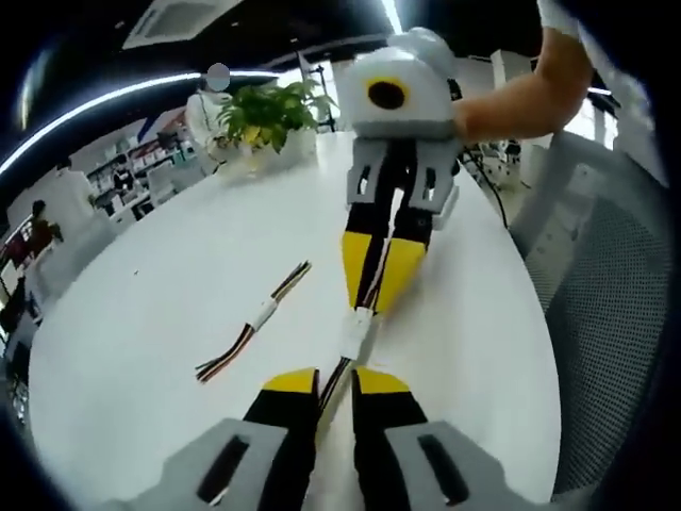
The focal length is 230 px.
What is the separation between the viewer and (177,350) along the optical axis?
0.526 ft

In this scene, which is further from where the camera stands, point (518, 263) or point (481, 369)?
point (518, 263)

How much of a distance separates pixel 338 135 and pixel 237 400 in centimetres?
155.5

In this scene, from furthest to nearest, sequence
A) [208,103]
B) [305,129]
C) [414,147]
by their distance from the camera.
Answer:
1. [208,103]
2. [305,129]
3. [414,147]

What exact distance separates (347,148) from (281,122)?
0.36 m

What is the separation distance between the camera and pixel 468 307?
0.16 meters

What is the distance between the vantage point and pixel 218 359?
152 mm

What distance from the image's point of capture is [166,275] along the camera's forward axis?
27.1 centimetres

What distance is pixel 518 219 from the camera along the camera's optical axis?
0.756 feet

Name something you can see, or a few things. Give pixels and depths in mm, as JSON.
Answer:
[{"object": "plant", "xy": [272, 111], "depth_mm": 524}]

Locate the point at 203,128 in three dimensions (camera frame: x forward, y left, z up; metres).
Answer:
(1.063, 0.880, 0.887)

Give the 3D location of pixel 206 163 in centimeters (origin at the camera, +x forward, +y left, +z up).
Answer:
(118.8, 87.3, 67.0)

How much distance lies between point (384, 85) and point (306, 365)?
0.623 feet

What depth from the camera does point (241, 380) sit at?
5.44 inches

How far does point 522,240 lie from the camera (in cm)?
22.3

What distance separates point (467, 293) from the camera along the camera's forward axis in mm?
176

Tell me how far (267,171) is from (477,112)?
634 millimetres

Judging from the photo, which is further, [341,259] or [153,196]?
[153,196]
